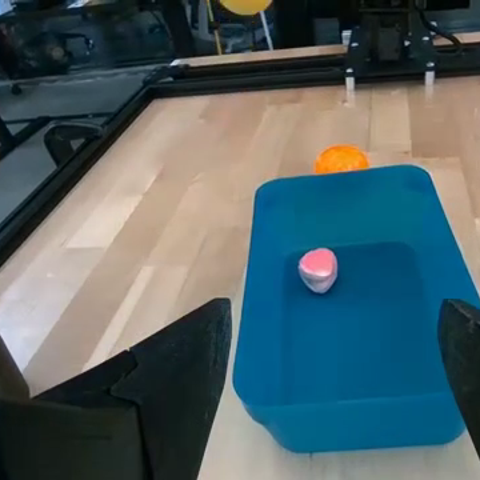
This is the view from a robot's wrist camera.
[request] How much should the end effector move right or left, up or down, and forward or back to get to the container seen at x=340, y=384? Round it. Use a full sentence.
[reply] The displacement from the fingertips to the container seen at x=340, y=384 in the end-effector frame is 2 cm right, 12 cm down and 12 cm forward.
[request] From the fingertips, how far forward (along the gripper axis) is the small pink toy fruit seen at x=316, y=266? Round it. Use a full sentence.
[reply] The remaining forward travel before the fingers are even with the small pink toy fruit seen at x=316, y=266 is 19 cm.
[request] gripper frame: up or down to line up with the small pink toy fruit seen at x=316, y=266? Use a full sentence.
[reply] In the end effector's frame, pointing straight at the small pink toy fruit seen at x=316, y=266 requires the gripper to move down.
